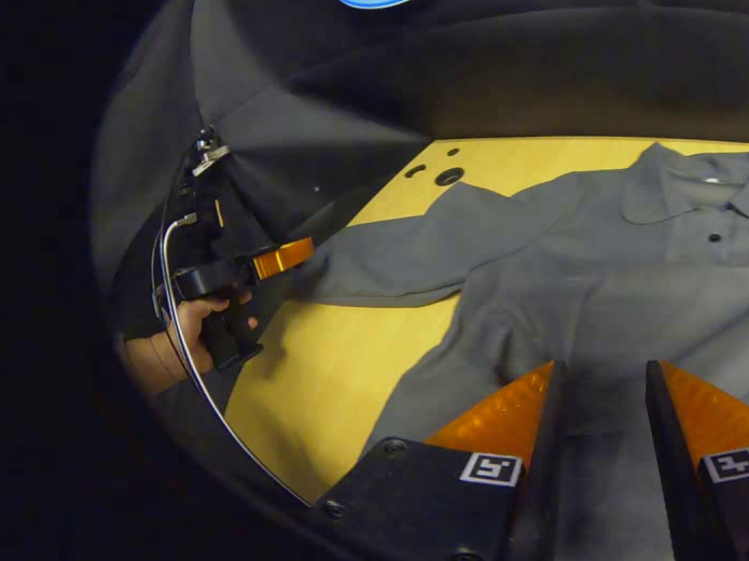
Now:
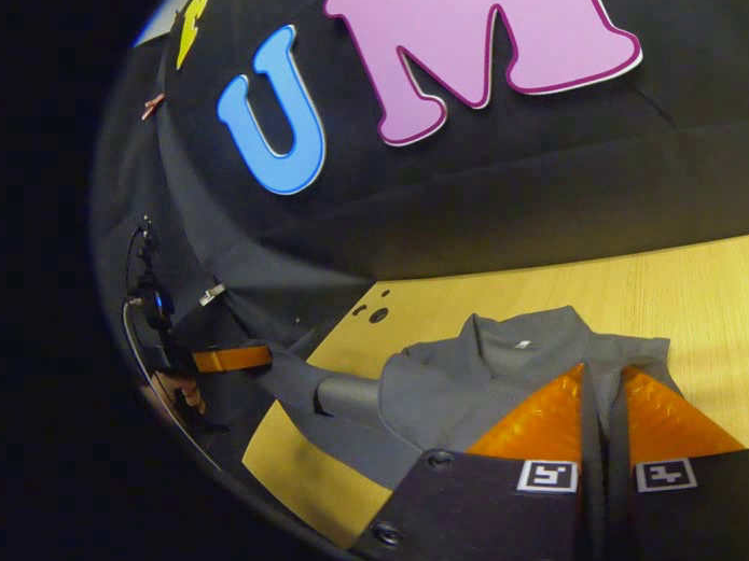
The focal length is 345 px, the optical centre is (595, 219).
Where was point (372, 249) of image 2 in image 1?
[475, 90]
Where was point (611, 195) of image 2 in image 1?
out of view
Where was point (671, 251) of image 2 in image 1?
out of view
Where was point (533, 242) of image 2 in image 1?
[707, 111]
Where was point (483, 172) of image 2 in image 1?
[708, 19]
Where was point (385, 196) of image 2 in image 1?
[547, 17]
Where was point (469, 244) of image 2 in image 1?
[626, 99]
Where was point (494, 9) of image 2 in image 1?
out of view
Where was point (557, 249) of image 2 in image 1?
[726, 124]
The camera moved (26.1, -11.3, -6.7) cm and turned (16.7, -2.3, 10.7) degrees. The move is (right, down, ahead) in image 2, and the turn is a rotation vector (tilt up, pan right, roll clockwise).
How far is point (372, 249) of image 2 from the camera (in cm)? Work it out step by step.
Same point in image 1: (475, 90)
Lens distortion: too large to triangulate
Depth ≈ 59.6 cm
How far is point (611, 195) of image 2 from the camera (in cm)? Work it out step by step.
Same point in image 1: out of view, so can't triangulate
Depth ≈ 47.9 cm
